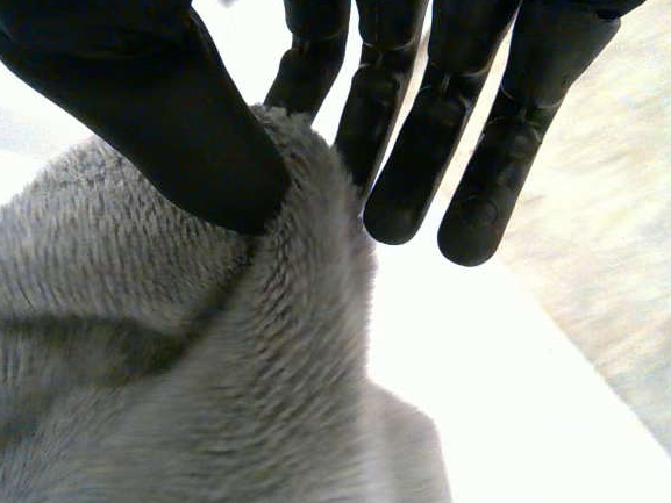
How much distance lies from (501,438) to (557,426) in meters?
0.09

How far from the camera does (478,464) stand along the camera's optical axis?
30.8 cm

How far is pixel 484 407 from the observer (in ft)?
1.18

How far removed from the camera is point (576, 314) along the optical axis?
58.3 cm

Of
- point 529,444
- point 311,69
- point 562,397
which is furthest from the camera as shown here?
point 562,397

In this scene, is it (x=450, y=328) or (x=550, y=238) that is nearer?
(x=450, y=328)

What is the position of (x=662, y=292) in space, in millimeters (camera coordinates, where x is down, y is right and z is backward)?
(46, 366, -517)

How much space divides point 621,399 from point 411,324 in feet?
1.06

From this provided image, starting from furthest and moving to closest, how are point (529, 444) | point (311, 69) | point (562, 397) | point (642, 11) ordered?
point (642, 11) → point (562, 397) → point (529, 444) → point (311, 69)

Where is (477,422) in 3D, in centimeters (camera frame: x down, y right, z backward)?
(12.7, 10.5, -34.0)

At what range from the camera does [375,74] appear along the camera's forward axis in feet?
0.47

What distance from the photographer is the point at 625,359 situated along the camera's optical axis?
0.54 m

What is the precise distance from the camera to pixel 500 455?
1.073 ft

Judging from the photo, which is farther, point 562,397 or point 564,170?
point 564,170

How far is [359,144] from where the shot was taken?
143 mm

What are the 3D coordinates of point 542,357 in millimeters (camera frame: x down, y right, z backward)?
(114, 223, -497)

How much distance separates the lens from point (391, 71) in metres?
0.14

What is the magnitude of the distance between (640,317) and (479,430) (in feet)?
1.05

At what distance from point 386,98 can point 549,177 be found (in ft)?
1.84

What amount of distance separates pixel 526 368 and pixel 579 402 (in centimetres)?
7.1

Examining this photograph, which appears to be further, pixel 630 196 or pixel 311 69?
pixel 630 196

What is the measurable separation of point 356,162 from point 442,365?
270 mm

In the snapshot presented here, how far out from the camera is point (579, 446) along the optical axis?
399 mm
